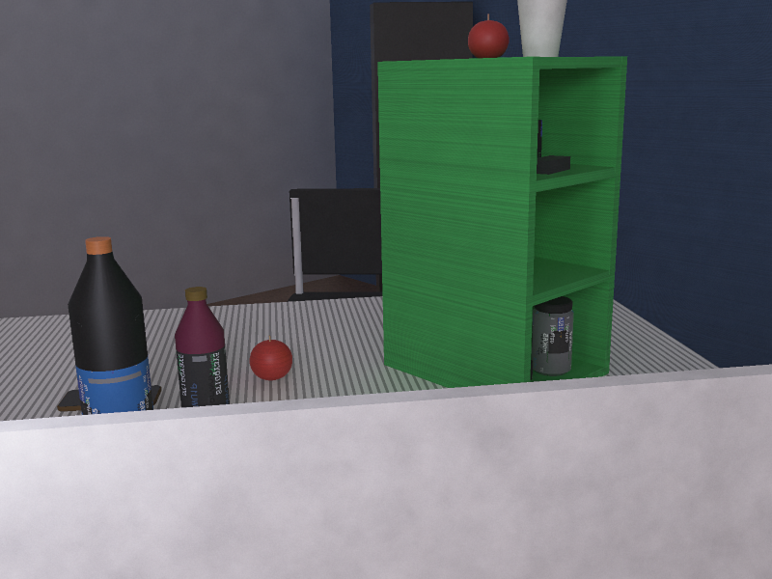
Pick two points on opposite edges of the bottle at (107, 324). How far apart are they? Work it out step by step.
Real size ≈ 8.4 cm
Edge pixels: (72, 328), (144, 321)
Size in the image = √((144 − 72)² + (328 − 321)²) = 72 px
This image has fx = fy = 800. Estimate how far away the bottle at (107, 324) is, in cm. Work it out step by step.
Depth = focal length × real size ÷ size in the image = 800 × 8.4 ÷ 72 = 93.3 cm
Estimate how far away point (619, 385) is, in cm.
62.1
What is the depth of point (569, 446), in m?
0.628
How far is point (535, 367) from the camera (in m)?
1.314
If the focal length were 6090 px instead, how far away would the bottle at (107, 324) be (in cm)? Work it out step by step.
Depth = focal length × real size ÷ size in the image = 6090 × 8.4 ÷ 72 = 710.5 cm
